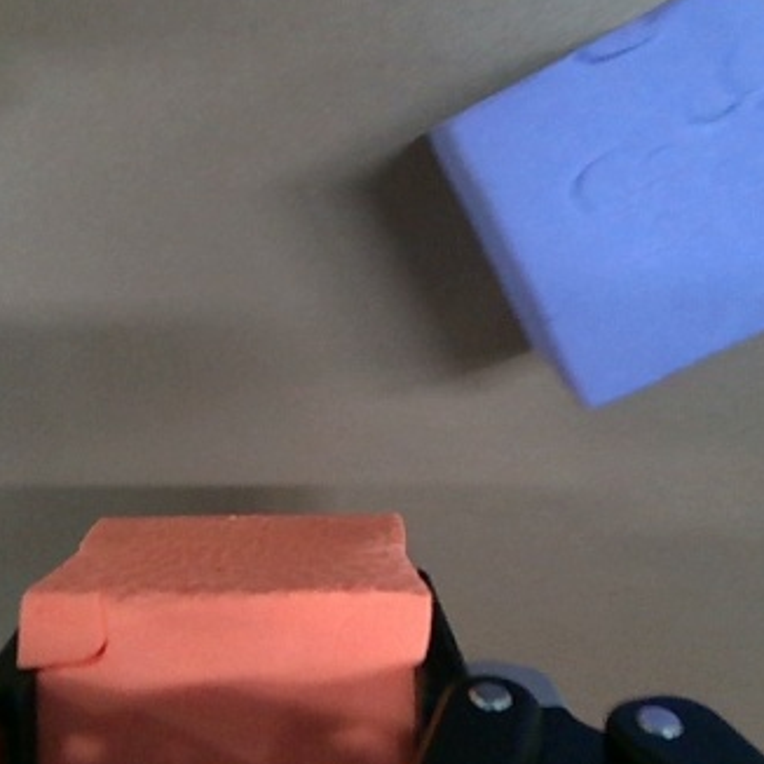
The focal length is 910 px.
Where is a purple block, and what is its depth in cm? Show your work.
Location: (662, 202)
Edges: (588, 45), (734, 342)
Apparent size = sqrt((734 - 588)^2 + (342 - 45)^2) = 331 px
True size ≈ 5.8 cm
Depth = focal length * true size / apparent size = 910 * 5.8 / 331 = 15.9 cm
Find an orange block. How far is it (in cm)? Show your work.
Location: (226, 662)
Edges: (36, 676), (413, 676)
Apparent size = 413 - 36 = 377 px
True size ≈ 5.1 cm
Depth = focal length * true size / apparent size = 910 * 5.1 / 377 = 12.3 cm
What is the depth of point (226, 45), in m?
0.220
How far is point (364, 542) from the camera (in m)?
0.152
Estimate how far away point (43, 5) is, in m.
0.222
